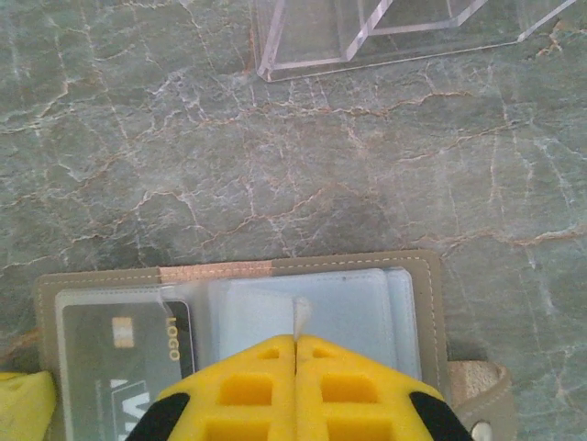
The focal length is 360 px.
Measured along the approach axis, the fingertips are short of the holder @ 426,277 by 3.7 cm.
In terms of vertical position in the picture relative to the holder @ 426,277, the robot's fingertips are further down.
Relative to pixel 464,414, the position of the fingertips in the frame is higher.
